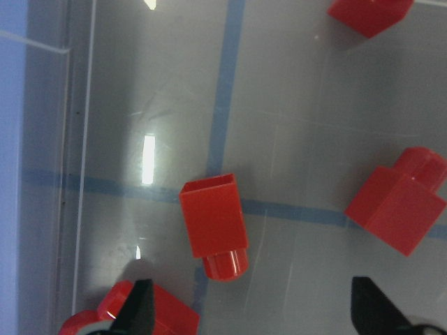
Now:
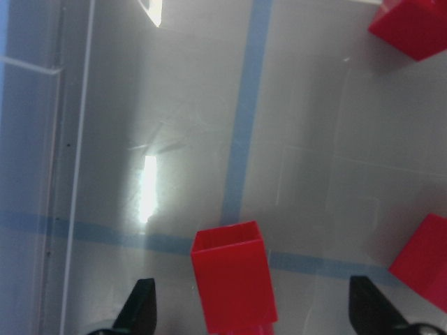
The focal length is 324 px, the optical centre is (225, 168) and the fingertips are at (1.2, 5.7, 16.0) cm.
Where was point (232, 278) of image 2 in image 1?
[212, 213]
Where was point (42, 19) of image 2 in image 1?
[54, 6]
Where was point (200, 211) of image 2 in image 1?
[188, 167]
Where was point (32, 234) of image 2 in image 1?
[50, 187]
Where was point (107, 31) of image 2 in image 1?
[108, 15]
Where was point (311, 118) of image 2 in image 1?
[281, 87]
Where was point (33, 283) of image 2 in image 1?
[52, 228]
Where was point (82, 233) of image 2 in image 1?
[91, 186]
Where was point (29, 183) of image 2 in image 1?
[47, 145]
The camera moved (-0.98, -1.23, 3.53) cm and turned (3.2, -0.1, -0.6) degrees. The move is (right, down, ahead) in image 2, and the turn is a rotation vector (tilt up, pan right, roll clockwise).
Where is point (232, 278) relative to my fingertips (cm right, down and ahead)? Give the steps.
Match in image 1: (212, 213)
Lens distortion: small
With the camera's turn undone = (212, 213) rotated by (-3.2, 0.1, 0.6) degrees = (212, 231)
Shift in y = 231 - 278 = -47 px
Pixels from centre = 231 - 168 = 63 px
Depth = (focal length × move down - pixels from centre × move ahead) / shift = (324 × (-1.23) - 63 × 3.53) / (-47) = (-398.52 - 222.39) / (-47) = -620.91 / (-47) = 13.2 cm
Right of the camera = (x - centre x) × depth / focal length = (232 - 225) × 13.2 / 324 = 0.3 cm
Down from the camera = (y - centre y) × depth / focal length = (278 - 168) × 13.2 / 324 = 4.5 cm
Offset = (right, down, depth) - fingertips = (0.3, 4.5, 13.2) - (1.2, 5.7, 16.0) = (-0.9, -1.2, -2.8) cm
Would the fingertips close on that exact spot? maybe
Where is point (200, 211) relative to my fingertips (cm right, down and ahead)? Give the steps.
Match in image 1: (188, 167)
Lens distortion: small
With the camera's turn undone = (188, 167) rotated by (-3.2, 0.1, 0.6) degrees = (188, 185)
Shift in y = 185 - 211 = -26 px
Pixels from centre = 185 - 168 = 17 px
Depth = (focal length × move down - pixels from centre × move ahead) / shift = (324 × (-1.23) - 17 × 3.53) / (-26) = (-398.52 - 60.01) / (-26) = -458.53 / (-26) = 17.6 cm
Right of the camera = (x - centre x) × depth / focal length = (200 - 225) × 17.6 / 324 = -1.4 cm
Down from the camera = (y - centre y) × depth / focal length = (211 - 168) × 17.6 / 324 = 2.3 cm
Offset = (right, down, depth) - fingertips = (-1.4, 2.3, 17.6) - (1.2, 5.7, 16.0) = (-2.6, -3.4, 1.6) cm
Would the fingertips close on that exact spot? no
